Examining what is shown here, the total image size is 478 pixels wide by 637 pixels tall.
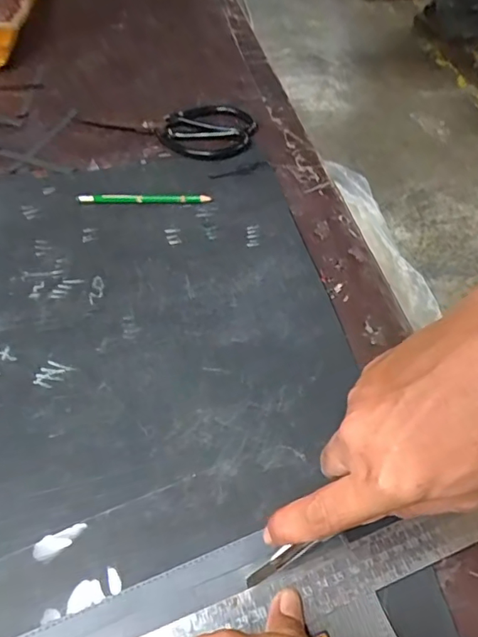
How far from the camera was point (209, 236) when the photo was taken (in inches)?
18.90

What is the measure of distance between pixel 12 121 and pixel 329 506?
0.64 m

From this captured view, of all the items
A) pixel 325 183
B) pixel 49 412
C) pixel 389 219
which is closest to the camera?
pixel 49 412

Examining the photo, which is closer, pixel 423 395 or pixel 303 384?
pixel 423 395

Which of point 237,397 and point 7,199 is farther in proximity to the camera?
point 7,199

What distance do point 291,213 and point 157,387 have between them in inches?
8.99

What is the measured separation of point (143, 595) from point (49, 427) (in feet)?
0.45

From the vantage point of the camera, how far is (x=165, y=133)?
599mm

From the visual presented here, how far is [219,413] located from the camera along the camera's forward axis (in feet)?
1.19

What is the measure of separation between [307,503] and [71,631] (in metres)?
0.15

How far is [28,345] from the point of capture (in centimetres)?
40.7

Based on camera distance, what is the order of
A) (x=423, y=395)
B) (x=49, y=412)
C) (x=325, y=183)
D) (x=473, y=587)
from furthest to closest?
(x=325, y=183)
(x=49, y=412)
(x=473, y=587)
(x=423, y=395)

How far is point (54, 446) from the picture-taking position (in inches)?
13.73

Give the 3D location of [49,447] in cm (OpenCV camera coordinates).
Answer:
(-13.2, 9.0, 34.8)

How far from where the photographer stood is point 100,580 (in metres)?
0.29

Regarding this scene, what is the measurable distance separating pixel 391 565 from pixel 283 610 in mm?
70

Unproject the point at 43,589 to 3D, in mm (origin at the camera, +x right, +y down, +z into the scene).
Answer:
(-114, 157, 291)

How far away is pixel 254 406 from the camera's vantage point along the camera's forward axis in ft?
1.20

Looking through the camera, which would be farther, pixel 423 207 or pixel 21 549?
pixel 423 207

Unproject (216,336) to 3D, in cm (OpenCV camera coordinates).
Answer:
(-1.8, 1.5, 40.6)

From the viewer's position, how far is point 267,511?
1.034 ft

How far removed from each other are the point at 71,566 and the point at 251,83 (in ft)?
2.03

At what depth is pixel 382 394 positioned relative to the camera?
0.24 metres
